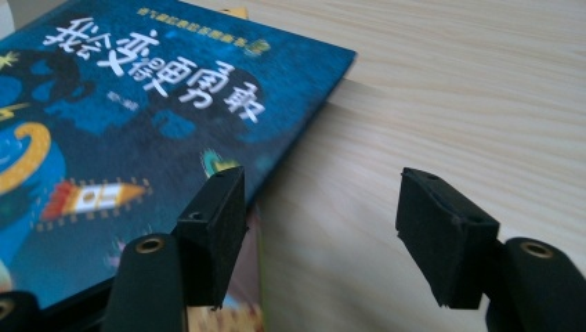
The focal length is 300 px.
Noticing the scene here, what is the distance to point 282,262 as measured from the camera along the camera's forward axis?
0.474 ft

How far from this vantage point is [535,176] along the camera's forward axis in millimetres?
154

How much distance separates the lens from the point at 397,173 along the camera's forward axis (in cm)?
16.3

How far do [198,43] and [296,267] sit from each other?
163 mm

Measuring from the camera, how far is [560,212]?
0.143 meters

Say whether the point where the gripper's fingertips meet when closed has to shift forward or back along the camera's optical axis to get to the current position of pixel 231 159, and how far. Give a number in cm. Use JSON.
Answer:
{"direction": "forward", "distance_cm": 3.4}

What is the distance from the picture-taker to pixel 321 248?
146 mm

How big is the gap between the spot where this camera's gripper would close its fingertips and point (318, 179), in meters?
0.054

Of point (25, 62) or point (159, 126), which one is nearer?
point (159, 126)

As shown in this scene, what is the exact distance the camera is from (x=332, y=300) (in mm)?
133

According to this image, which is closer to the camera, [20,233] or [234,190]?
[234,190]

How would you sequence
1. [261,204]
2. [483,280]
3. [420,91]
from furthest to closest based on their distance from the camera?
[420,91], [261,204], [483,280]

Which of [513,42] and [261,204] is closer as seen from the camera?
[261,204]

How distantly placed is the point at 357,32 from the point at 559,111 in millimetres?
139

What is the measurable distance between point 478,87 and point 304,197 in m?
0.132

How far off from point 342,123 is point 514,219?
0.332 ft

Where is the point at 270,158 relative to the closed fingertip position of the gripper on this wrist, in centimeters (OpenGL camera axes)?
(-2.0, 1.0, -3.7)

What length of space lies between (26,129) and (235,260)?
0.536ft

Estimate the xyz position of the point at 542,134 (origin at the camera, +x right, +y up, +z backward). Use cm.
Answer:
(13.9, 1.7, -16.6)

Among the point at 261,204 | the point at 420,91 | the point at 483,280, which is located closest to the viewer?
the point at 483,280

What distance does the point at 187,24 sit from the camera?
0.729ft

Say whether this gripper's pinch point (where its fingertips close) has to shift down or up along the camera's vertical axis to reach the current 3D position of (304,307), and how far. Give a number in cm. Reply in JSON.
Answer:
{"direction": "down", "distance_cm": 5.6}

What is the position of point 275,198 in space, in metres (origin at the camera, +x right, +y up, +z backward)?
(-0.009, -0.018, -0.163)

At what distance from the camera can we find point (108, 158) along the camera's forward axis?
5.99 inches

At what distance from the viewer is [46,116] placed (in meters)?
0.173

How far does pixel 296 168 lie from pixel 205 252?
0.107 metres

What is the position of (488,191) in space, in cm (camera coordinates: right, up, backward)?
(10.0, -1.3, -15.2)
